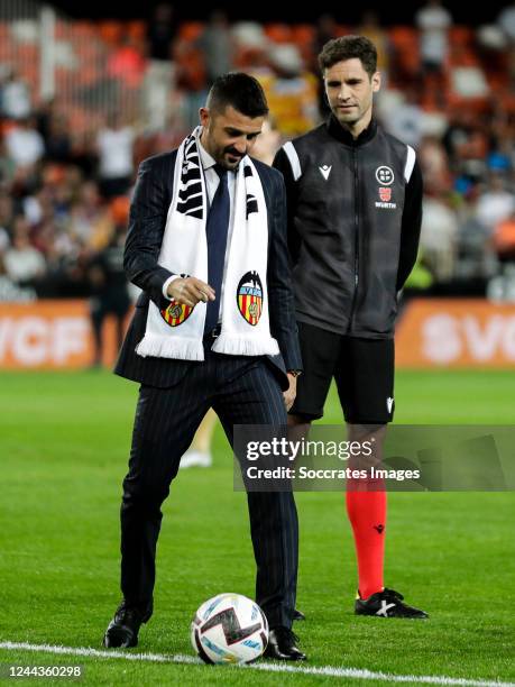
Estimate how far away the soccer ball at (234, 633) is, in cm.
1214.1
